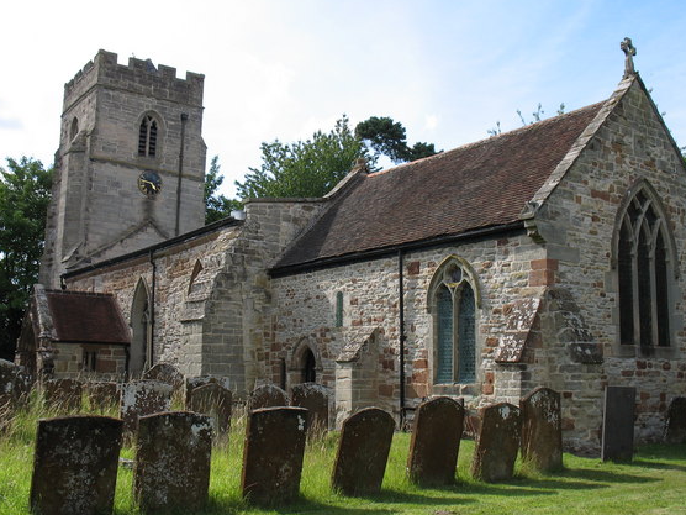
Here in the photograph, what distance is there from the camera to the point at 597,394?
1441 cm

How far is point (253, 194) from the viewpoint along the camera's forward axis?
47.7m

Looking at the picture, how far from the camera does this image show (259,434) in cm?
880

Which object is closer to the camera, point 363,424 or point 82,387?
point 363,424

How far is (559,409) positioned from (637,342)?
17.9 feet

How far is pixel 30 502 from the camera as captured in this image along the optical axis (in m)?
7.47

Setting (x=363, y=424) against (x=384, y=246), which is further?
(x=384, y=246)

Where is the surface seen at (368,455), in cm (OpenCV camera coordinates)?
(32, 246, 958)

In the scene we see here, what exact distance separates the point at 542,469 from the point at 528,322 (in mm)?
3350

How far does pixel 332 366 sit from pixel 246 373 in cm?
331

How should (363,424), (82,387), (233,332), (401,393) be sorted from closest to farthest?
(363,424), (82,387), (401,393), (233,332)

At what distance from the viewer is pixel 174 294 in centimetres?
2485

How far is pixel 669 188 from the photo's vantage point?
17909mm

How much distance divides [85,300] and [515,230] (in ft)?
57.3

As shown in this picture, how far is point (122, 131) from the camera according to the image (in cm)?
3733

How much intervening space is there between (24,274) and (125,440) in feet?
102

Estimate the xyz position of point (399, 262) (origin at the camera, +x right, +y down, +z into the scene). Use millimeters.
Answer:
(1307, 114, 17844)

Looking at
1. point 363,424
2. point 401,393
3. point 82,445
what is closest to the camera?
point 82,445

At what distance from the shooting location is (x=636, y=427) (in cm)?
1604

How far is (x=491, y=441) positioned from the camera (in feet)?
35.4

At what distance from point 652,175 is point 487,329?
5544 millimetres

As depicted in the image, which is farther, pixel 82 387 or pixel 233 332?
pixel 233 332

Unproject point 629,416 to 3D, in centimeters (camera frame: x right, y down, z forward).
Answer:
(495, 274, 1324)
